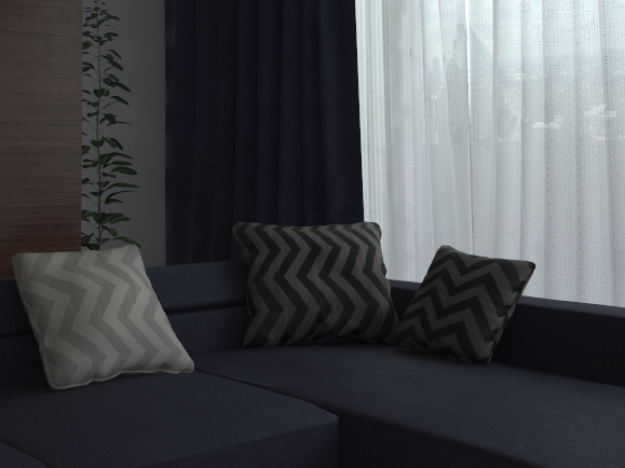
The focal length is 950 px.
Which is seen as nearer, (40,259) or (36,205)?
(40,259)

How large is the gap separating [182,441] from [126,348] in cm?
60

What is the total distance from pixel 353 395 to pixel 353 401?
44 millimetres

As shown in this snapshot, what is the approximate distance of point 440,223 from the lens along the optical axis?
432 cm

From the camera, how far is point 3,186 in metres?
3.93

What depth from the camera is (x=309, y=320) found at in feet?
11.4

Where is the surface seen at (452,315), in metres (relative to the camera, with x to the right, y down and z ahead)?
(0.46, 0.26, 3.27)

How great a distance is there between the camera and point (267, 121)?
16.4 ft

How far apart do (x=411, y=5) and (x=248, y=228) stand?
4.68ft

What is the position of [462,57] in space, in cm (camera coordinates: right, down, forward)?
(66, -77, 418)

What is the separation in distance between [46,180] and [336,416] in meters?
1.96

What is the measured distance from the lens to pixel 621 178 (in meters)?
3.68

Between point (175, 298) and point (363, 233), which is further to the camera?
point (363, 233)

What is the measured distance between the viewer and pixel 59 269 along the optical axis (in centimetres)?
295

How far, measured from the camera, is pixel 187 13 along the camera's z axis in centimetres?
550

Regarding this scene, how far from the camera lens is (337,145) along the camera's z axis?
4681 mm

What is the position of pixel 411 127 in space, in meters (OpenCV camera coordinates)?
(0.46, -0.49, 4.40)

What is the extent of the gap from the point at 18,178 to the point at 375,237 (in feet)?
4.99

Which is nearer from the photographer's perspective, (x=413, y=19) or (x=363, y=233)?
(x=363, y=233)

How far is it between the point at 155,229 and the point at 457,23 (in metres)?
2.38

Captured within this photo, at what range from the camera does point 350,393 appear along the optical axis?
9.25 feet

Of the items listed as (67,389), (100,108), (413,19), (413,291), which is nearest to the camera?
(67,389)

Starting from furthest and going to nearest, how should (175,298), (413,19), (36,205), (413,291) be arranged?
(413,19) → (36,205) → (413,291) → (175,298)
